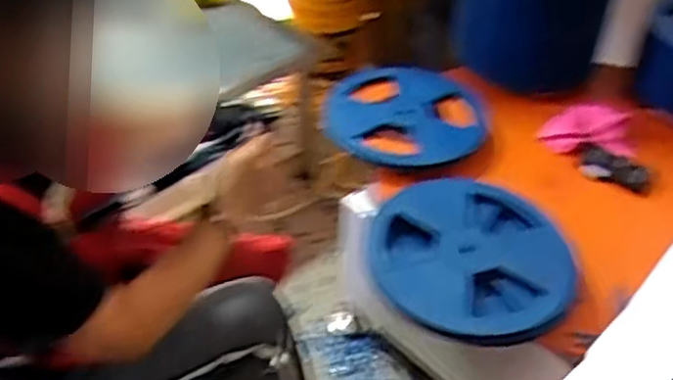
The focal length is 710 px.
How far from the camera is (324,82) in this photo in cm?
190.2

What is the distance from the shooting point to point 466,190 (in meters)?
1.15

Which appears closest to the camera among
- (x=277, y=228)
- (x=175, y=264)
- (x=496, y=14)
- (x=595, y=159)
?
(x=175, y=264)

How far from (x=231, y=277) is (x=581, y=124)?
69.7 cm

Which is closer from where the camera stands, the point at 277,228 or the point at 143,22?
the point at 143,22

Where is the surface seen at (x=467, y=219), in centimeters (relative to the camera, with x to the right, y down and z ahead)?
(20.2, 4.6, 110.3)

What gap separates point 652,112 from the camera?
4.368 ft

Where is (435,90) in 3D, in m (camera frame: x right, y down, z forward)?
(0.189, -0.189, 1.354)

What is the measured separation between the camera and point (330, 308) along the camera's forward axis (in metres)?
1.58

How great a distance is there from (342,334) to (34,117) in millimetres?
768

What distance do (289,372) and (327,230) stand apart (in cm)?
61.9

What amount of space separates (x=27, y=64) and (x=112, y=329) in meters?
0.53

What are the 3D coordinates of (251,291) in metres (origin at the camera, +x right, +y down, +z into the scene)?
(-0.131, 0.156, 1.099)

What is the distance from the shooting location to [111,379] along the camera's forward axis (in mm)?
1025

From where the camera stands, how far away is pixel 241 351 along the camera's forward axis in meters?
1.11

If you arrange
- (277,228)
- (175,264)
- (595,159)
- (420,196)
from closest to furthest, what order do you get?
1. (175,264)
2. (420,196)
3. (595,159)
4. (277,228)

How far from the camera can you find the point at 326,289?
160.2 cm

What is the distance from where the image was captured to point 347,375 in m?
1.49

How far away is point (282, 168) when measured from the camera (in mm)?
1771

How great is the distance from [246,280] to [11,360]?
0.36m

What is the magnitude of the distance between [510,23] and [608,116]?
28.5cm

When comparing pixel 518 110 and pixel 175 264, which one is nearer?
pixel 175 264

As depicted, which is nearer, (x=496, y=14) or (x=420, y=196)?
(x=420, y=196)
